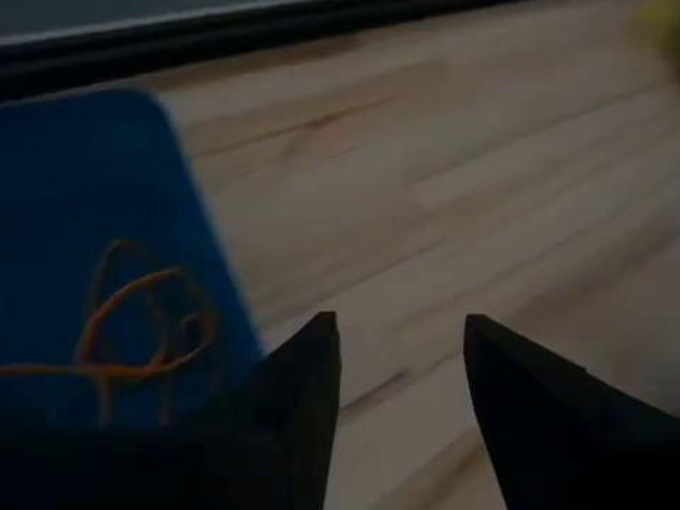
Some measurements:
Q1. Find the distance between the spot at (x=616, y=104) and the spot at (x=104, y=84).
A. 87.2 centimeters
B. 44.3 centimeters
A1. B

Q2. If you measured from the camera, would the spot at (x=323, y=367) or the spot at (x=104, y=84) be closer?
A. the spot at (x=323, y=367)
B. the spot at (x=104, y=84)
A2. A

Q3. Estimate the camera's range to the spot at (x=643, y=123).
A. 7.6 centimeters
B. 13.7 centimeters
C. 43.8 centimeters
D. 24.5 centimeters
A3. C

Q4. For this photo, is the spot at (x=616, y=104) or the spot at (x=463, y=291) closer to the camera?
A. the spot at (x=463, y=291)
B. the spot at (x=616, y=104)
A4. A

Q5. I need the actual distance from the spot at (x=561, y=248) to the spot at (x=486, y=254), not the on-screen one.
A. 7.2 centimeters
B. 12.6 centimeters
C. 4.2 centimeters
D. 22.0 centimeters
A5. A

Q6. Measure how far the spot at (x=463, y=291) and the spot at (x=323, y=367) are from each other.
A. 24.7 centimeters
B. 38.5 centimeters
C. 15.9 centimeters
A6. A

